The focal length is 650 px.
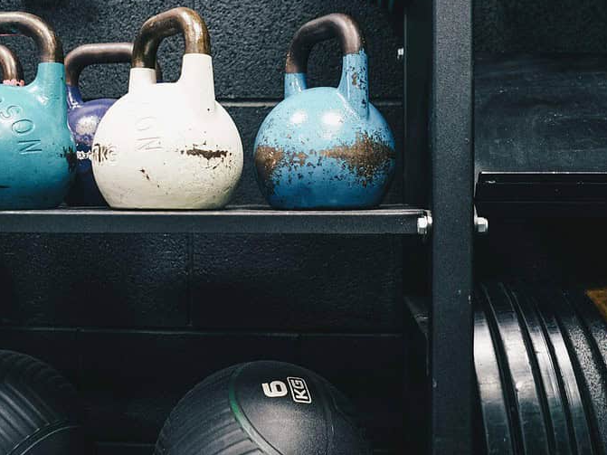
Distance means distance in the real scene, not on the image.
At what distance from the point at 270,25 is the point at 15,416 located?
89 cm

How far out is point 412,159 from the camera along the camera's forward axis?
124 cm

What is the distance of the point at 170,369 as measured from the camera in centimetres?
144

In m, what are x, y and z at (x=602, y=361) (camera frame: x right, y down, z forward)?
(0.43, 0.19, 0.93)

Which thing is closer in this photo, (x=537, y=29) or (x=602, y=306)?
(x=602, y=306)

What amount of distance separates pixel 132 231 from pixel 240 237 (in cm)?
54

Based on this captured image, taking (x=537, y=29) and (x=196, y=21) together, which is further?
(x=537, y=29)

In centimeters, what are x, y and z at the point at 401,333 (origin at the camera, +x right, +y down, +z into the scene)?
(21, 23, 139)

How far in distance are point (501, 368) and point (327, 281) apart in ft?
1.76

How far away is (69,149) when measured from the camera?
0.98m

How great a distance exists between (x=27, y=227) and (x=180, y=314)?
0.58 m

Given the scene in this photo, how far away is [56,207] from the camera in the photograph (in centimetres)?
100

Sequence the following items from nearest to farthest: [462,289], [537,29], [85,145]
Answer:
[462,289] < [85,145] < [537,29]

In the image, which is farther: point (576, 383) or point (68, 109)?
point (68, 109)

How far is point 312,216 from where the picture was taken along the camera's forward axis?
86cm

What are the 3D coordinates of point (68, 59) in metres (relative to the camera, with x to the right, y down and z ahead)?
(-0.43, -0.31, 1.19)

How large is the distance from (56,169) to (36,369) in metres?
0.35

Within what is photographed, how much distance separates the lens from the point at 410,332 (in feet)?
4.20

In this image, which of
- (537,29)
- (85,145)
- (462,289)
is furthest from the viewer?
(537,29)

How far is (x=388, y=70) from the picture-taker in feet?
4.49

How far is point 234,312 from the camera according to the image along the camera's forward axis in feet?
4.67

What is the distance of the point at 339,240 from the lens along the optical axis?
1.40 m

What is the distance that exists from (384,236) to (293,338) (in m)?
0.29
